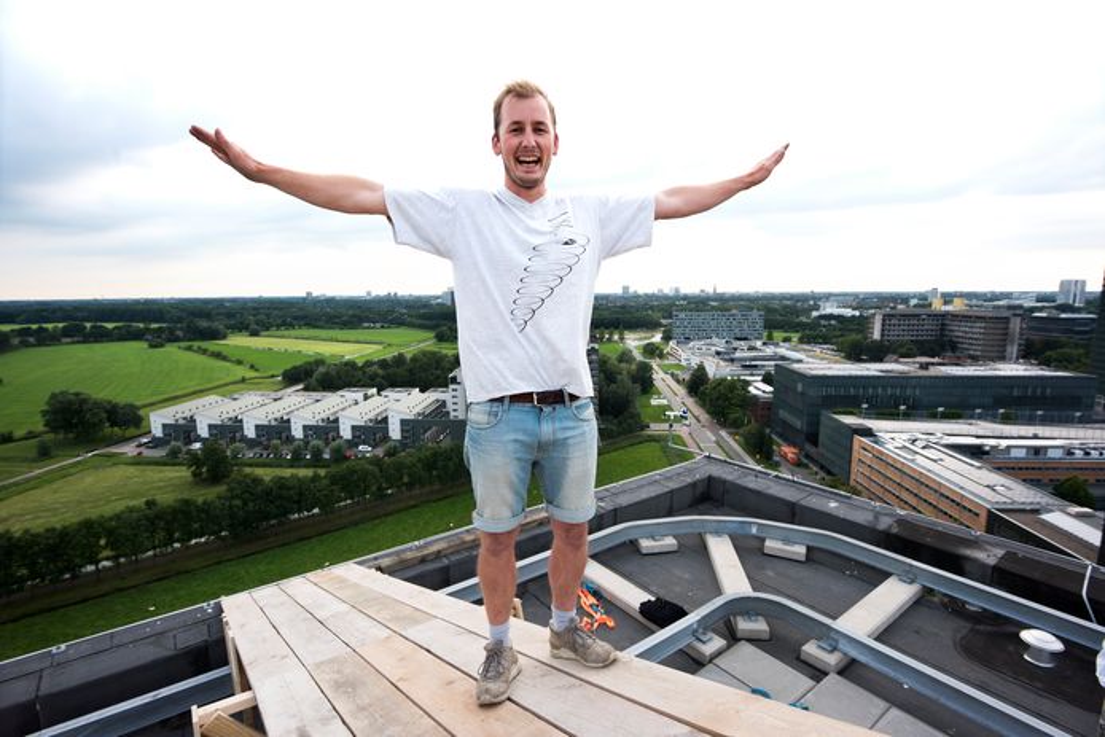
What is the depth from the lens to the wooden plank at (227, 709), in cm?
251.3
